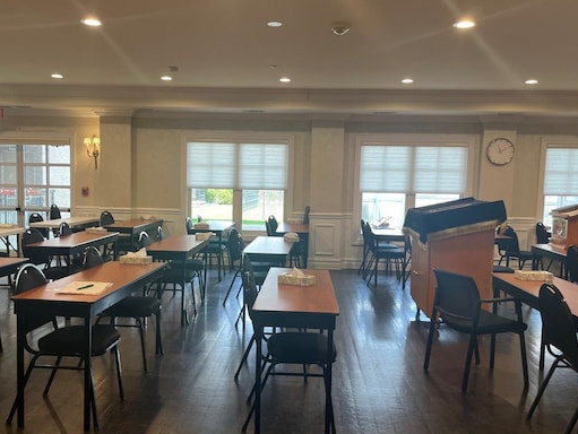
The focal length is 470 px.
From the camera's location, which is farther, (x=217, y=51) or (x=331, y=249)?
(x=331, y=249)

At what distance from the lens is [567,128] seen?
8420mm

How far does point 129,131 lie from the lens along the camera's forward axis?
834 centimetres

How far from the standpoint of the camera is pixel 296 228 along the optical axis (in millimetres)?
7578

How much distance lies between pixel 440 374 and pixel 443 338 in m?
1.02

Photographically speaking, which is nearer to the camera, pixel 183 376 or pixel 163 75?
pixel 183 376

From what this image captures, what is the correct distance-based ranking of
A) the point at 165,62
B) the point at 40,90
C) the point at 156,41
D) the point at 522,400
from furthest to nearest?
the point at 40,90 > the point at 165,62 > the point at 156,41 > the point at 522,400

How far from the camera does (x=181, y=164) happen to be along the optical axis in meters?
8.64

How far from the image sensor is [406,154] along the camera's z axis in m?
8.60

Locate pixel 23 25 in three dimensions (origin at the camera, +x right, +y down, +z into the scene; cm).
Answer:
(-252, -182, 435)

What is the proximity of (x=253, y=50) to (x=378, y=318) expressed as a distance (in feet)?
10.9

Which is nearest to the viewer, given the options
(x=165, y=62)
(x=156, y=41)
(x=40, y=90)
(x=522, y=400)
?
(x=522, y=400)

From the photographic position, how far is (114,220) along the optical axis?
27.4 feet

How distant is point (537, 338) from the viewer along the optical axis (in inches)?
192

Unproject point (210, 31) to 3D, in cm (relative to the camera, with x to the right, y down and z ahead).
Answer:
(-75, -178, 448)

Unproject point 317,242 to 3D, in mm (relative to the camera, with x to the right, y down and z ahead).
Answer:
(506, 462, 8478)

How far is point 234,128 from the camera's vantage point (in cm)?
859

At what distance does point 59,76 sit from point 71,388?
5086 millimetres

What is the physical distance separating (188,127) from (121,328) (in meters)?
4.70

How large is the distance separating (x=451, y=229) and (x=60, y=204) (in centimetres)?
749

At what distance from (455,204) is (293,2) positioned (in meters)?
2.95

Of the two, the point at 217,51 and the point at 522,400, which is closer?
the point at 522,400

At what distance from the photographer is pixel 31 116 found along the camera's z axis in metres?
8.71
